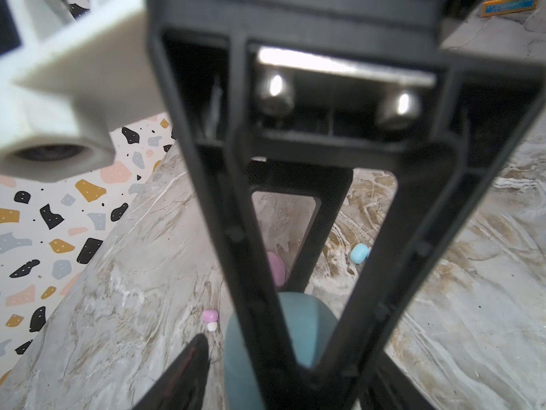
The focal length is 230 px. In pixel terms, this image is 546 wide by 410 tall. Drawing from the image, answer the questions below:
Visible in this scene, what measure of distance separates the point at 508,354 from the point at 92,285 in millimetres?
608

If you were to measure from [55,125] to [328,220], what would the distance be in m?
0.11

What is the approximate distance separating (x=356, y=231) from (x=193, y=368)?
0.22 m

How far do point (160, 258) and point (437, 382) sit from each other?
0.40 metres

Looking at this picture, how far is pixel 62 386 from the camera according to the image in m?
0.35

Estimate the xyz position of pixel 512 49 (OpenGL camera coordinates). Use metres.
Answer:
(0.310, 0.188, -0.297)

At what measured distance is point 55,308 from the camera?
494 millimetres

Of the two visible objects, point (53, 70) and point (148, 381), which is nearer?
point (53, 70)

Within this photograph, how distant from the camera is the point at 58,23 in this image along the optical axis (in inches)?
3.15

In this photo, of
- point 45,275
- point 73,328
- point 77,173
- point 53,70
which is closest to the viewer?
point 53,70

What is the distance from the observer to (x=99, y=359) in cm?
34.3

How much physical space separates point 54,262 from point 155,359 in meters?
0.37

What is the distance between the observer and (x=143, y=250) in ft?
1.44

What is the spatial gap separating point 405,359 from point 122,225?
57.6 cm

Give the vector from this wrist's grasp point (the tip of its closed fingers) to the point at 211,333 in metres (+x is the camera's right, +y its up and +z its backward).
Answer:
(-0.078, -0.094, -0.187)

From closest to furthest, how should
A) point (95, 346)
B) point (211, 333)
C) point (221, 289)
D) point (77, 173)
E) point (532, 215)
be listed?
1. point (77, 173)
2. point (532, 215)
3. point (211, 333)
4. point (221, 289)
5. point (95, 346)

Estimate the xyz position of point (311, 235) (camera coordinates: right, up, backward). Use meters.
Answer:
(0.020, -0.015, -0.119)

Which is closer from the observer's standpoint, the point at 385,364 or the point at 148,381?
the point at 385,364

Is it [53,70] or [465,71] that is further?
[53,70]

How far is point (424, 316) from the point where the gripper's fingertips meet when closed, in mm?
168

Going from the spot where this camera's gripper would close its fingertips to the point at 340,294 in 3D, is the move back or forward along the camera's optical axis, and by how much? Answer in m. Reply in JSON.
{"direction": "forward", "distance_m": 0.141}

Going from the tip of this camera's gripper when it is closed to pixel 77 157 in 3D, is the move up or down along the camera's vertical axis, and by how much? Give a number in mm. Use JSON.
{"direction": "up", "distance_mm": 71}

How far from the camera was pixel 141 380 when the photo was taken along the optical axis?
11.42 inches

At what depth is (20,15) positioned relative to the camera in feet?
0.21

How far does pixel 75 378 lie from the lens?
347 millimetres

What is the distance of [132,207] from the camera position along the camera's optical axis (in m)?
0.55

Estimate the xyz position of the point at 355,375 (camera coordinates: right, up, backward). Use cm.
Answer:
(1.8, -3.5, -4.9)
